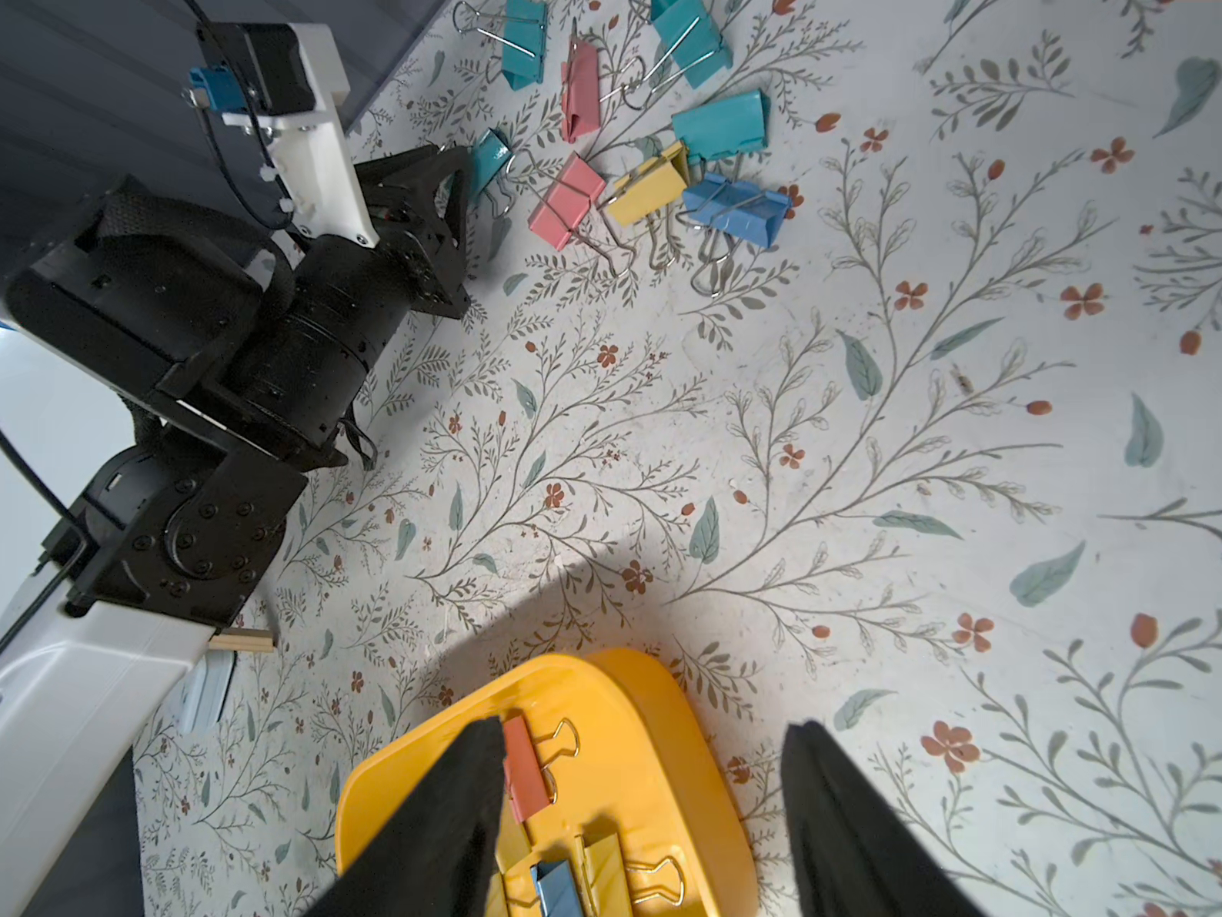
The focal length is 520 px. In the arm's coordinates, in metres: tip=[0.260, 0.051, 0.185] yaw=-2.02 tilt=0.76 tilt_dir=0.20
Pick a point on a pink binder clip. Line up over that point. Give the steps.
Pink binder clip: at (580, 68)
Going straight down, the gripper lands at: (834, 608)
Error right in the image ≈ -0.141 m
Error up in the image ≈ 0.302 m
Image right, in the arm's axes = (cos(yaw), sin(yaw)) = (cos(-2.02), sin(-2.02)) = (-0.434, -0.901)
Image up, in the arm's axes = (-sin(yaw), cos(yaw)) = (0.901, -0.434)
Move = error right · image right + error up · image up = -0.141 · (-0.434, -0.901) + 0.302 · (0.901, -0.434) = (0.333, -0.004) m
Target = tip + move = (0.260, 0.051) + (0.333, -0.004) = (0.593, 0.047) m
Length of the move = √(0.333² + (-0.004)²) = 0.333 m
Lined up already (within 0.02 m)? 0.333 ≥ 0.02, so no
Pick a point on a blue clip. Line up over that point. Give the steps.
Blue clip: at (719, 129)
Going straight down, the gripper lands at: (834, 608)
Error right in the image ≈ -0.049 m
Error up in the image ≈ 0.234 m
Image right, in the arm's axes = (cos(yaw), sin(yaw)) = (cos(-2.02), sin(-2.02)) = (-0.434, -0.901)
Image up, in the arm's axes = (-sin(yaw), cos(yaw)) = (0.901, -0.434)
Move = error right · image right + error up · image up = -0.049 · (-0.434, -0.901) + 0.234 · (0.901, -0.434) = (0.232, -0.057) m
Target = tip + move = (0.260, 0.051) + (0.232, -0.057) = (0.492, -0.006) m
Length of the move = √(0.232² + (-0.057)²) = 0.239 m
Lined up already (within 0.02 m)? 0.239 ≥ 0.02, so no
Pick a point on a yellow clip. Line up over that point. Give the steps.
Yellow clip: at (652, 187)
Going straight down, the gripper lands at: (834, 608)
Error right in the image ≈ -0.087 m
Error up in the image ≈ 0.211 m
Image right, in the arm's axes = (cos(yaw), sin(yaw)) = (cos(-2.02), sin(-2.02)) = (-0.434, -0.901)
Image up, in the arm's axes = (-sin(yaw), cos(yaw)) = (0.901, -0.434)
Move = error right · image right + error up · image up = -0.087 · (-0.434, -0.901) + 0.211 · (0.901, -0.434) = (0.228, -0.013) m
Target = tip + move = (0.260, 0.051) + (0.228, -0.013) = (0.488, 0.038) m
Length of the move = √(0.228² + (-0.013)²) = 0.228 m
Lined up already (within 0.02 m)? 0.228 ≥ 0.02, so no
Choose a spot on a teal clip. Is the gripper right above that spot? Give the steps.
Teal clip: at (688, 30)
Going straight down, the gripper lands at: (834, 608)
Error right in the image ≈ -0.056 m
Error up in the image ≈ 0.273 m
Image right, in the arm's axes = (cos(yaw), sin(yaw)) = (cos(-2.02), sin(-2.02)) = (-0.434, -0.901)
Image up, in the arm's axes = (-sin(yaw), cos(yaw)) = (0.901, -0.434)
Move = error right · image right + error up · image up = -0.056 · (-0.434, -0.901) + 0.273 · (0.901, -0.434) = (0.270, -0.068) m
Target = tip + move = (0.260, 0.051) + (0.270, -0.068) = (0.530, -0.017) m
Length of the move = √(0.270² + (-0.068)²) = 0.278 m
Lined up (within 0.02 m)? 0.278 ≥ 0.02, so no
